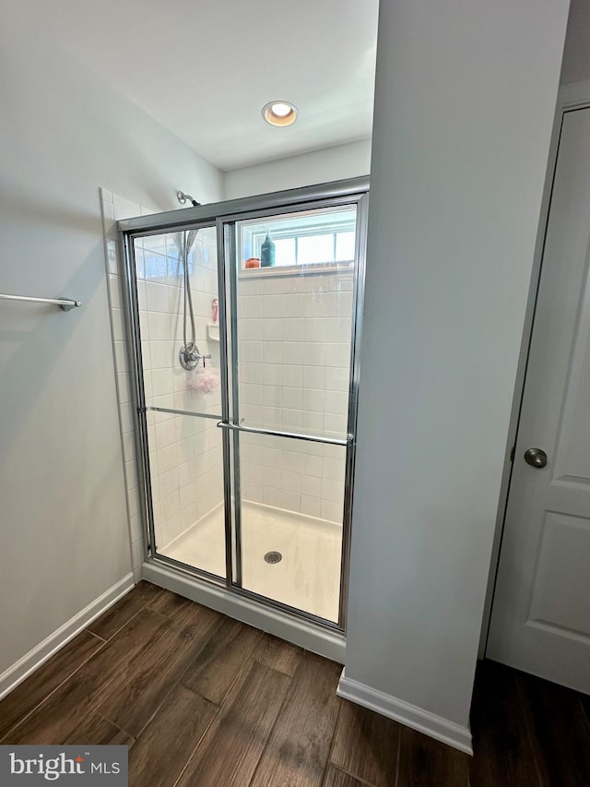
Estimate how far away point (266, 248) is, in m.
1.902
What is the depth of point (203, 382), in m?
2.041
